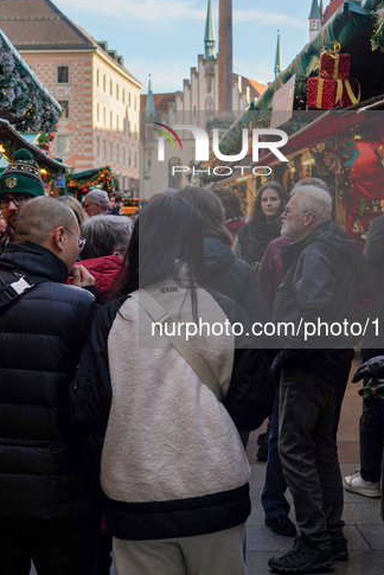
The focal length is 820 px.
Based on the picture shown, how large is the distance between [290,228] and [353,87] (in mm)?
3775

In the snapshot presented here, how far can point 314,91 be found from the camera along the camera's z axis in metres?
7.07

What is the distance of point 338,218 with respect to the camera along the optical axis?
730 cm

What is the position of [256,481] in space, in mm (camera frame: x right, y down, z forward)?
(414, 1253, 5477)

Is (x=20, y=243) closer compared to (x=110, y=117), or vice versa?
(x=20, y=243)

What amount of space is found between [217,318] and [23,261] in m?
0.67

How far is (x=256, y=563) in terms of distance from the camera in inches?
167

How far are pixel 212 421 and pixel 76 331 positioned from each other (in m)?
0.52

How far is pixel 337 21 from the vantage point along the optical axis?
632 centimetres

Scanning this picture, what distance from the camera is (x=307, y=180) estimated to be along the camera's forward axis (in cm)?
448

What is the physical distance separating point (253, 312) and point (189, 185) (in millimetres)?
990

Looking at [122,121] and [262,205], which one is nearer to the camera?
[262,205]

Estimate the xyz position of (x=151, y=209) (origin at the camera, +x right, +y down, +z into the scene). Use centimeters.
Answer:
(-13, -24, 252)

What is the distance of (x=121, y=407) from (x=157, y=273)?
1.34ft

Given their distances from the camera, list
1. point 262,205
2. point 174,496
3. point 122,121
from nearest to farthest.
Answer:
point 174,496, point 262,205, point 122,121

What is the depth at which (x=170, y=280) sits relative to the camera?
250 cm

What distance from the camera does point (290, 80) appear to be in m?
8.47

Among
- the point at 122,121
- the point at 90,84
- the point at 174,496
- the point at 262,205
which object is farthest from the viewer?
the point at 122,121

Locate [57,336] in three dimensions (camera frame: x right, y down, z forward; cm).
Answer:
(-42, 15, 257)

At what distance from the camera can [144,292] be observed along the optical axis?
97.7 inches

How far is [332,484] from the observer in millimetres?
4302

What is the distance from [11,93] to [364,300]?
7.65m

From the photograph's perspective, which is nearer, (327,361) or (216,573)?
(216,573)
